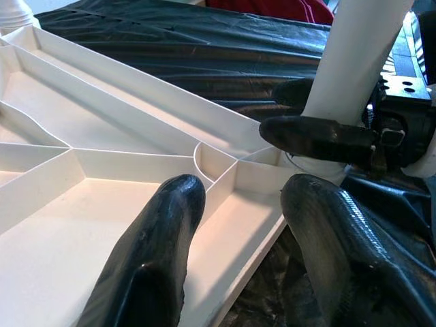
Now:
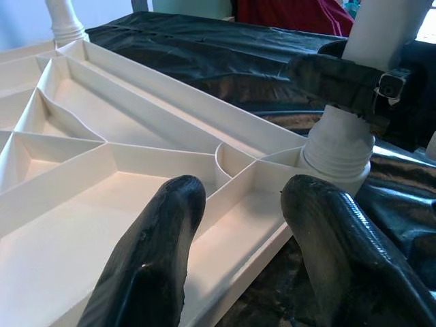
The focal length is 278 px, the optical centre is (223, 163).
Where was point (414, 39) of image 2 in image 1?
moved
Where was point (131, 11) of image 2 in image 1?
out of view
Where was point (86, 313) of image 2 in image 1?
on the gripper
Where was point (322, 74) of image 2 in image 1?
moved
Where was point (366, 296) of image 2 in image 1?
on the gripper
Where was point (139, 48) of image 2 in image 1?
[104, 35]
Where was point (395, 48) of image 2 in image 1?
moved
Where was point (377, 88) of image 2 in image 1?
moved
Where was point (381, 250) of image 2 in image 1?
on the gripper
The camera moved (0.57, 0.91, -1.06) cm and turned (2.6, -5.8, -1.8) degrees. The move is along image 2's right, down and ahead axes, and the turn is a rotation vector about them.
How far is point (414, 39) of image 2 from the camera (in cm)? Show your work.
Match in image 1: it moved, so can't triangulate
Depth by eye ≈ 14.5 cm
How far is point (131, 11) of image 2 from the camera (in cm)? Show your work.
Match in image 1: out of view, so can't triangulate
Depth by eye ≈ 63.4 cm
